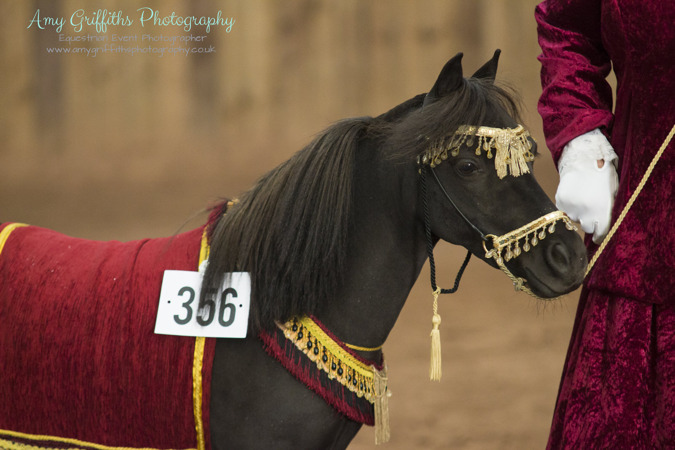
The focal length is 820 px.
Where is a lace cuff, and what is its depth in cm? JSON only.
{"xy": [587, 149], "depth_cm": 118.2}
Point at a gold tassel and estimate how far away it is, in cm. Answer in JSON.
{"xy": [435, 341], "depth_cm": 137.0}
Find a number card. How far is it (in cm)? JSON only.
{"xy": [213, 311], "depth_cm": 131.1}
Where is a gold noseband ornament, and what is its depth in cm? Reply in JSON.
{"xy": [515, 245], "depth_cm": 126.8}
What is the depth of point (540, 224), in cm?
125.0
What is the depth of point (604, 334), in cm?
118.7
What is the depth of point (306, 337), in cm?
130.6
